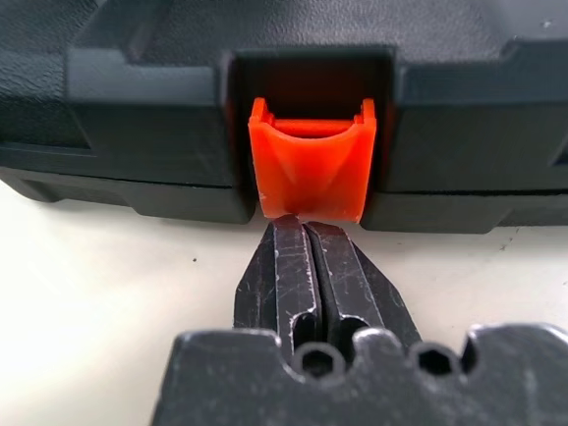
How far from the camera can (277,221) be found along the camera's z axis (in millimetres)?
88

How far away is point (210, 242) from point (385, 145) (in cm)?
6.3

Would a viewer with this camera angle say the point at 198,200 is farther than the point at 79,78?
Yes

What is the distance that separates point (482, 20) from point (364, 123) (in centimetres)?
3.0

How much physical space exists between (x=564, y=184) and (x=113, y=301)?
124 millimetres

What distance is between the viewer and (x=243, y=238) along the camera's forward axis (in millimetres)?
121

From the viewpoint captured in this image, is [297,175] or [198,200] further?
[198,200]

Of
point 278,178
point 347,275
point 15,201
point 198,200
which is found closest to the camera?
point 347,275

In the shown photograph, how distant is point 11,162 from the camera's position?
0.354 ft

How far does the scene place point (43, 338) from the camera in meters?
0.111

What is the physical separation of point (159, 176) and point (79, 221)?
0.161ft

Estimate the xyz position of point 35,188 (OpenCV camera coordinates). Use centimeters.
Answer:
(-8.4, -0.8, 12.9)

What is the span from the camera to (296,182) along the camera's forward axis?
91 mm

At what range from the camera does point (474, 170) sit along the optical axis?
88 mm

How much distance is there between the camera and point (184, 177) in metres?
0.102

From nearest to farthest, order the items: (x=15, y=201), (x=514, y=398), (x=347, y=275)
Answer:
1. (x=514, y=398)
2. (x=347, y=275)
3. (x=15, y=201)

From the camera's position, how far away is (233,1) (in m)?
0.090

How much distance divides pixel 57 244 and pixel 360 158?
10.5 centimetres

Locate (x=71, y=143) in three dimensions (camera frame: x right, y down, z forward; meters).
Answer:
(-0.055, -0.018, 0.098)

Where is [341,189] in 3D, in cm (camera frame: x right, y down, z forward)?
(1.4, -0.6, 9.2)

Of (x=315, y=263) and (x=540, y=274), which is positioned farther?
(x=540, y=274)

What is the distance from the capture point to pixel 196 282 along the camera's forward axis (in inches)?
4.54

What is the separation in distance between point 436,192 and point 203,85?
6.1 centimetres
